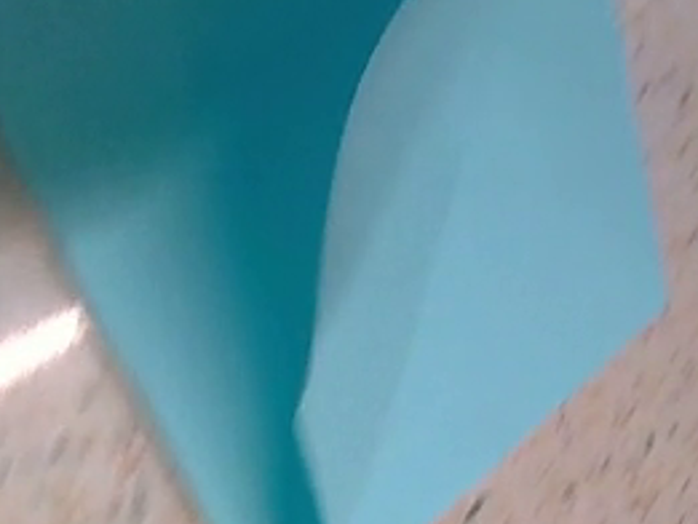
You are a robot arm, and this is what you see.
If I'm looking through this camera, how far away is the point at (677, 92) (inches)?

7.3

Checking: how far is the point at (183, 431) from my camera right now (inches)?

5.5

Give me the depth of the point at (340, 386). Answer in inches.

6.1

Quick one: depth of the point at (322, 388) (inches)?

6.0

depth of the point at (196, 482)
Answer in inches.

5.6

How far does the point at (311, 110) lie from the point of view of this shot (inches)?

5.4

